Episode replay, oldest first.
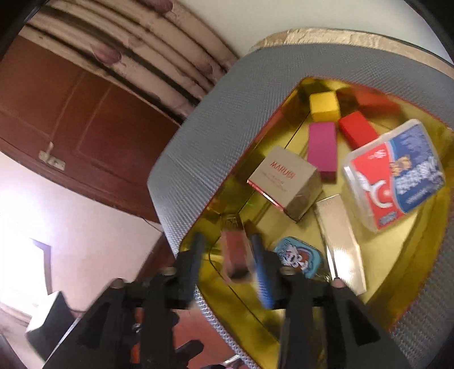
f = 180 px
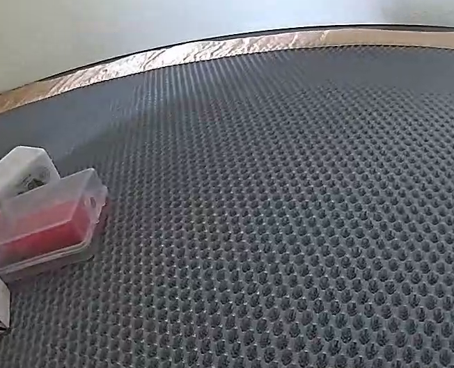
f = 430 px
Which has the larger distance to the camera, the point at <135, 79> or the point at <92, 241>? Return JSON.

{"value": "point at <135, 79>"}

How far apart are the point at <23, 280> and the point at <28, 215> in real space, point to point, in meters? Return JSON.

{"value_m": 0.036}

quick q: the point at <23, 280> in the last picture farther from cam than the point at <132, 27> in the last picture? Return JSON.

{"value": false}

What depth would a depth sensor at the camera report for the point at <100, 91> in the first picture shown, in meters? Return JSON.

{"value_m": 0.488}

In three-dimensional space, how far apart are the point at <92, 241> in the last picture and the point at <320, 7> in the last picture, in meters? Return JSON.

{"value_m": 0.350}

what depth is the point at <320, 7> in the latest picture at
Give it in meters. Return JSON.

{"value_m": 0.433}

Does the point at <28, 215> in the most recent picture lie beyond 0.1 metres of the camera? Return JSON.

{"value": true}

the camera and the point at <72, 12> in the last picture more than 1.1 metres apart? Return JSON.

{"value": false}

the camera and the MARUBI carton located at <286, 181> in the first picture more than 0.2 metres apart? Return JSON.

{"value": false}

